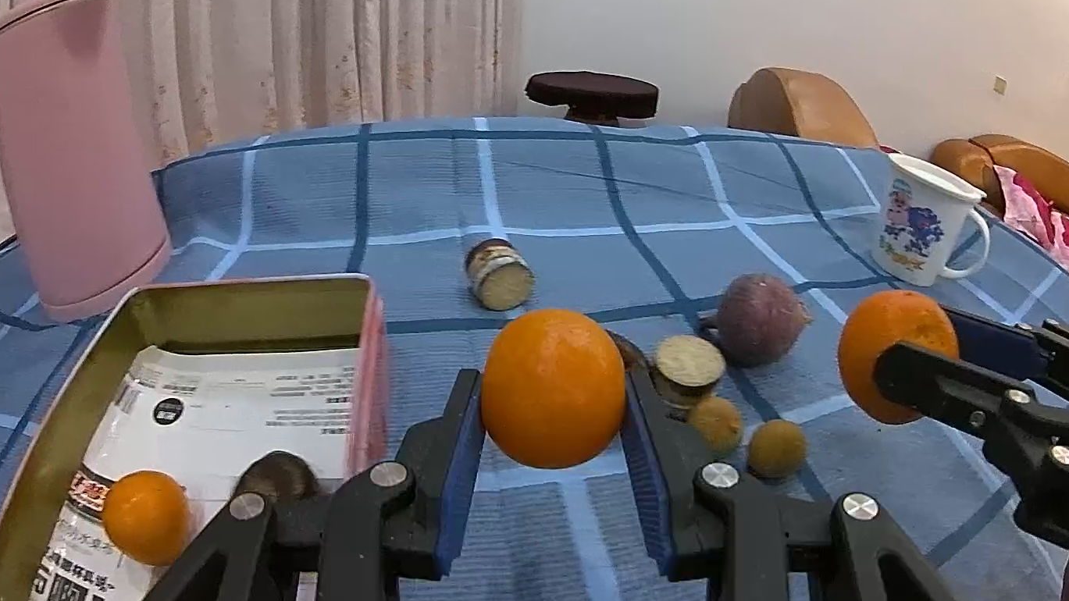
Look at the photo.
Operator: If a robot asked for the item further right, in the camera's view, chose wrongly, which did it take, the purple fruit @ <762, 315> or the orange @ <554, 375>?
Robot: the orange
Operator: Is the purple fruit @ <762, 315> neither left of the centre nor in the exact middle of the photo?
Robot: yes
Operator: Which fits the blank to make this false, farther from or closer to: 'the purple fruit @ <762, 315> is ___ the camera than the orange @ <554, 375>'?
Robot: closer to
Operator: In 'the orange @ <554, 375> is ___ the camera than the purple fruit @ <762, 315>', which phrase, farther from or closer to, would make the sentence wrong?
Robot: farther from
